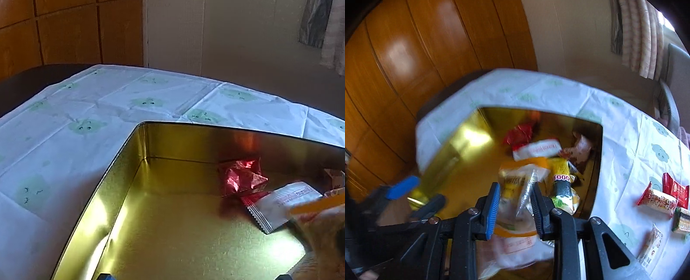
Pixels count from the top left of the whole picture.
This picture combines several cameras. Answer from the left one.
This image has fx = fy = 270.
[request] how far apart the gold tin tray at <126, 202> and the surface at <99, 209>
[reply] about 5.7 cm
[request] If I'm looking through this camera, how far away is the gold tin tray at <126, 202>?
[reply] about 27.2 cm
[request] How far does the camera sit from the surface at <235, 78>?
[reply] about 150.6 cm
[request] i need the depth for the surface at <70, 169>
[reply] about 32.5 cm
